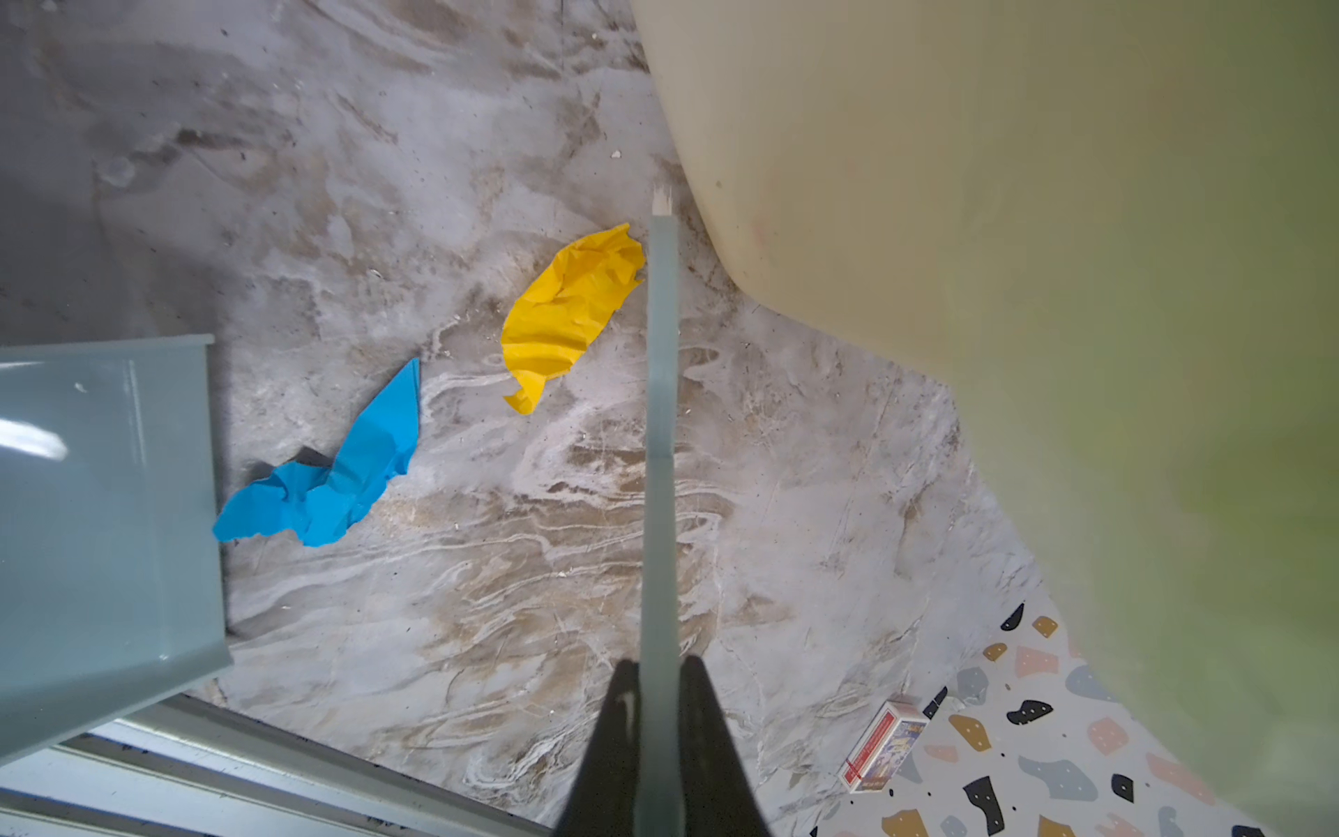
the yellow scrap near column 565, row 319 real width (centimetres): 3.4
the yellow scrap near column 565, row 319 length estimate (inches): 2.9
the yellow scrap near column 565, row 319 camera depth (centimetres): 19.5
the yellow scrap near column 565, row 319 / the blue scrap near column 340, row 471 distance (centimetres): 10.3
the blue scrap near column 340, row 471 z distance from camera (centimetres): 18.1
